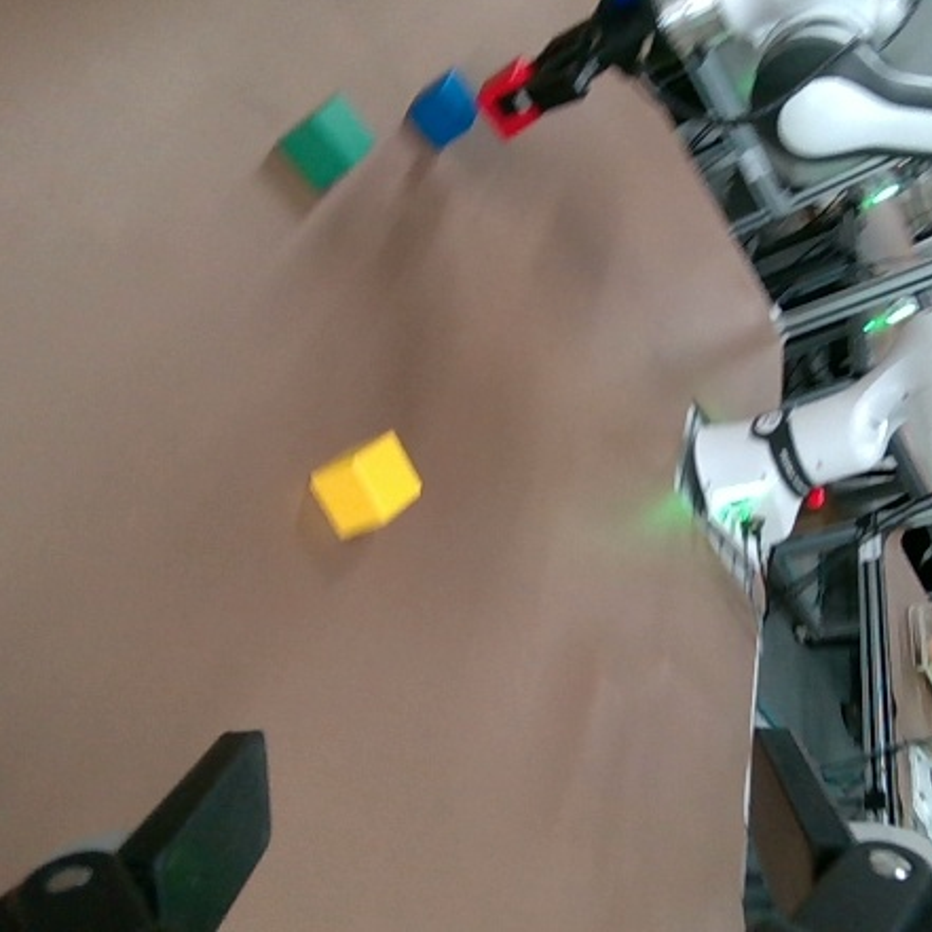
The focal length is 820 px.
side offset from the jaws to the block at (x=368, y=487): Left by 12.8 cm.
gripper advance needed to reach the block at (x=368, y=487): 41.2 cm.
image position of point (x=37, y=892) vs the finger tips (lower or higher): Lower.
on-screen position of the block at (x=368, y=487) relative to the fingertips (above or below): Above.
